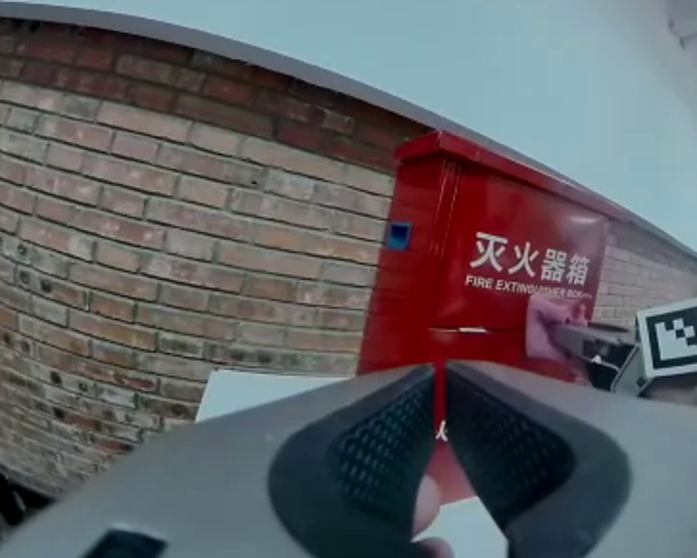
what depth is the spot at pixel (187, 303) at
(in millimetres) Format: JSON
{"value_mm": 681}

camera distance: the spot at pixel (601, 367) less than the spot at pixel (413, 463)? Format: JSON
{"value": false}

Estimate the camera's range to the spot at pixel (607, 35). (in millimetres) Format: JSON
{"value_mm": 571}

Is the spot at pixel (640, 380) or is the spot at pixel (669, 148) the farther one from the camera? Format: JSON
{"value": "spot at pixel (669, 148)"}

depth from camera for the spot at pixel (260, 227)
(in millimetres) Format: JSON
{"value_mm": 673}

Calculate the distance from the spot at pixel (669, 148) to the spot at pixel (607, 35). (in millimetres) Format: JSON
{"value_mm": 747}

